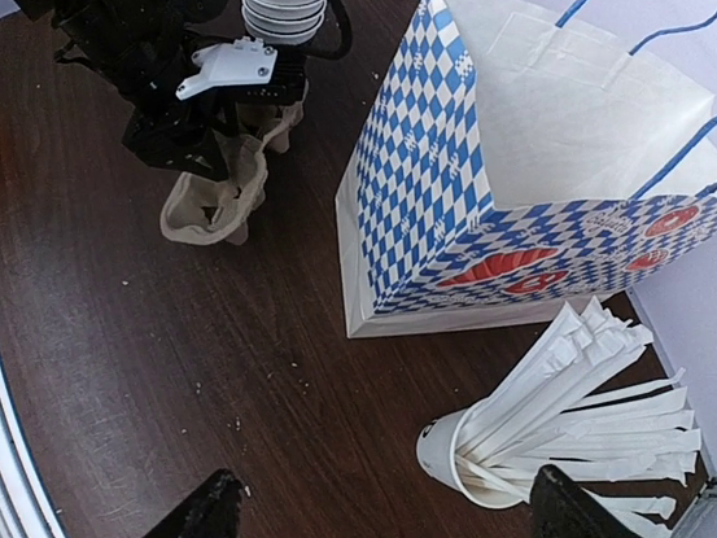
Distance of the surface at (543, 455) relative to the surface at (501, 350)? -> 17.4cm
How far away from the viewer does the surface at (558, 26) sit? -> 24.9cm
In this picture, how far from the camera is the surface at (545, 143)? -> 37.3cm
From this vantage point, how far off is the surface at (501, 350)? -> 45.1cm
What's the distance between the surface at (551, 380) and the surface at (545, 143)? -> 23.6cm
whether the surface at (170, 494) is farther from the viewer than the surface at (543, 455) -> Yes
